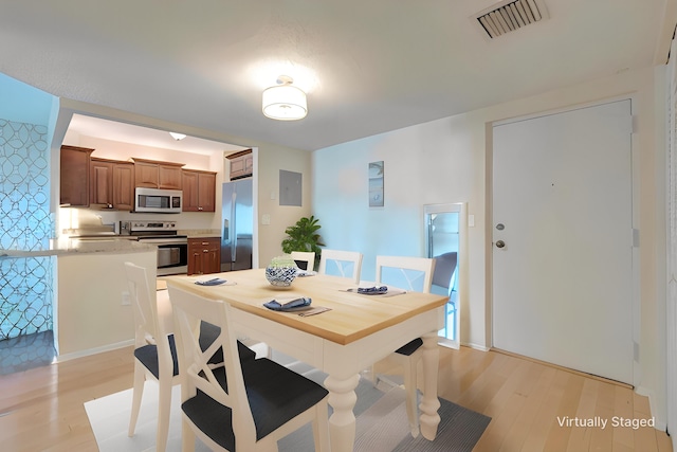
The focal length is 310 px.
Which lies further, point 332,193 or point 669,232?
point 332,193

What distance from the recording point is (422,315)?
57.1 inches

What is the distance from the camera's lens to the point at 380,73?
7.00 ft

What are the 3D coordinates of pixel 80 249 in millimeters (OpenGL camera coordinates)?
(-2176, -197, -2588)

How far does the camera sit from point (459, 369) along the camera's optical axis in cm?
244

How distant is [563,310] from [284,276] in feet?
7.40

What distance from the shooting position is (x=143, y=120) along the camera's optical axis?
3008 mm

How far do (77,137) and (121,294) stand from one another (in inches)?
138

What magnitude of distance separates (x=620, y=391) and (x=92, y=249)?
4.21 metres

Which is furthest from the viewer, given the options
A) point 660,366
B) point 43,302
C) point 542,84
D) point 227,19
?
point 43,302

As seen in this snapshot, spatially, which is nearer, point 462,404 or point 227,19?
point 227,19

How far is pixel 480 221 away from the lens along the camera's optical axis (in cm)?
281

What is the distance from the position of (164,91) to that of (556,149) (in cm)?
318

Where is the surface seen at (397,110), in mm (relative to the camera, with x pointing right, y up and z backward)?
(547, 1074, -2854)

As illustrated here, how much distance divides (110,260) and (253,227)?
5.21ft

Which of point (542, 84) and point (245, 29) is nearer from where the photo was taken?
point (245, 29)

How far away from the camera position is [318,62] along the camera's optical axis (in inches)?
78.2

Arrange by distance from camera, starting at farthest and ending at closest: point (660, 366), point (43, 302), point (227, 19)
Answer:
point (43, 302) → point (660, 366) → point (227, 19)

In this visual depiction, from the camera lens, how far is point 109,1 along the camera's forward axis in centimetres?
146

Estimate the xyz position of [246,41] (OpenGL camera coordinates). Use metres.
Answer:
(-0.52, 1.05, -1.75)

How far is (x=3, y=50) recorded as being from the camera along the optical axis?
1.88 meters

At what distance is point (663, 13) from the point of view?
5.02 feet

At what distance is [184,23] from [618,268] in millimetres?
3206
